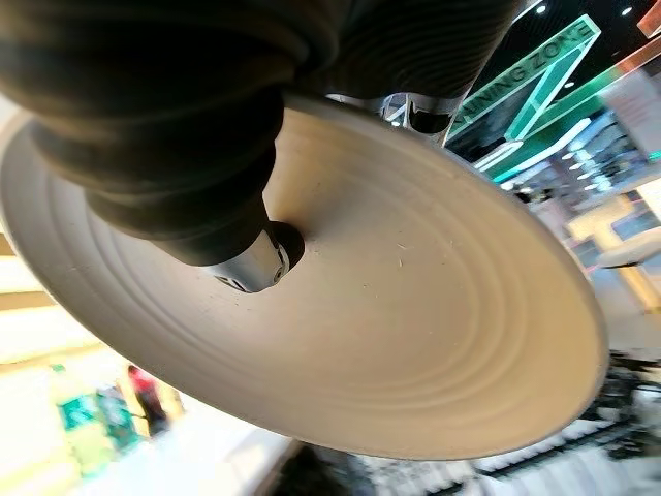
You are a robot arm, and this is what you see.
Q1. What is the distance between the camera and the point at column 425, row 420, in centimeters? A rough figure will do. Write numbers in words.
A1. fifteen centimetres

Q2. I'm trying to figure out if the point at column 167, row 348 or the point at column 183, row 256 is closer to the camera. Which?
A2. the point at column 183, row 256

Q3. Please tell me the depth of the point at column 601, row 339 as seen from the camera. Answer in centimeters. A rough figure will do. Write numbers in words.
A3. nine centimetres

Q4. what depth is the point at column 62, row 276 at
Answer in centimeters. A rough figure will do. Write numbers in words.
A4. thirteen centimetres

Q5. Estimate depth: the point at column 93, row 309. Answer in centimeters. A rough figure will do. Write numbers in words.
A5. fifteen centimetres

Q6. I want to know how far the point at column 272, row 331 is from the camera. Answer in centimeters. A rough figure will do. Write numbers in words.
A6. sixteen centimetres

